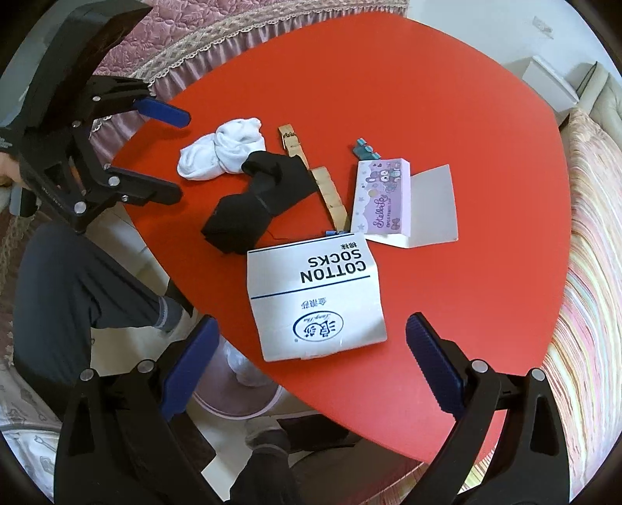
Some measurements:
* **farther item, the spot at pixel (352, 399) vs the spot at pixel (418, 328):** the spot at pixel (352, 399)
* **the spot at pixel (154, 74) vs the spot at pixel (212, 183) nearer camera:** the spot at pixel (212, 183)
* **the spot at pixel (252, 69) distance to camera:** 246 millimetres
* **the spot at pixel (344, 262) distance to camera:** 119 millimetres
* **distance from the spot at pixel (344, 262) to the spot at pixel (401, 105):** 209 millimetres
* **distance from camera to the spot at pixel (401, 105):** 213 millimetres
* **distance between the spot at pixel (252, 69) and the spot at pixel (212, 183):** 197 millimetres
